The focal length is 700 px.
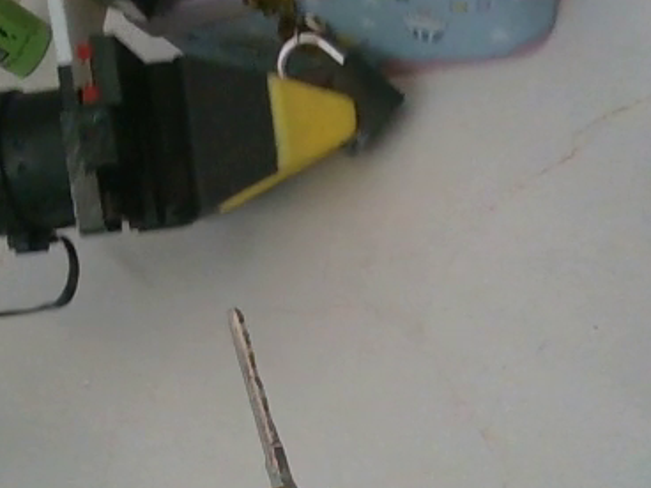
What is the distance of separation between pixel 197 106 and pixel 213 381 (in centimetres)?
12.3

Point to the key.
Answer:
(260, 400)

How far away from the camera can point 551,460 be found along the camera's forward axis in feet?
0.677

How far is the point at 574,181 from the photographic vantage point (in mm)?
235

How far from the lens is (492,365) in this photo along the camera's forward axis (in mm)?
229

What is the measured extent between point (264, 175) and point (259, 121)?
0.065 feet

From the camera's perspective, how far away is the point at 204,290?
1.079 ft

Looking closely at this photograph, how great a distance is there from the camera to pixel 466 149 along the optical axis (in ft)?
0.872

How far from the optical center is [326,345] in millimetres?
273

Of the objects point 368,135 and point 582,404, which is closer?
point 582,404

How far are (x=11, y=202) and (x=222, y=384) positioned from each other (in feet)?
0.378

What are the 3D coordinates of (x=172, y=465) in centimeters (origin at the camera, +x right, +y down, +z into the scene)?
(-6.8, 9.9, 30.1)

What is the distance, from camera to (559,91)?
25.0 cm

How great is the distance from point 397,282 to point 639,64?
110 millimetres

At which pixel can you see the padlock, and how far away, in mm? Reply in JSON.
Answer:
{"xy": [310, 46], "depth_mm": 270}

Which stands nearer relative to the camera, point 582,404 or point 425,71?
point 582,404

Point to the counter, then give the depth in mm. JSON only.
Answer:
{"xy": [620, 305], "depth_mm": 211}

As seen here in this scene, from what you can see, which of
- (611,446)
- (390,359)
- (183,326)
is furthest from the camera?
(183,326)

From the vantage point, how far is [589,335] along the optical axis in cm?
21.3

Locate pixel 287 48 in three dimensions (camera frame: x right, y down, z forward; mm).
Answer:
(-15, -74, 268)
